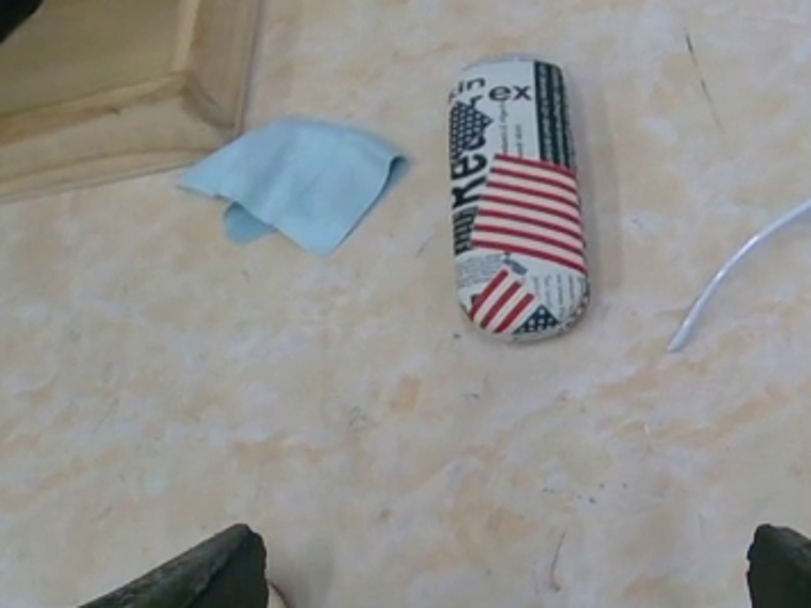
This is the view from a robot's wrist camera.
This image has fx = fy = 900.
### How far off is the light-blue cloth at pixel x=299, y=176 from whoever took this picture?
approx. 48.7 centimetres

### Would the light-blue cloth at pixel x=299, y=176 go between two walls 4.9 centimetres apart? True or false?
false

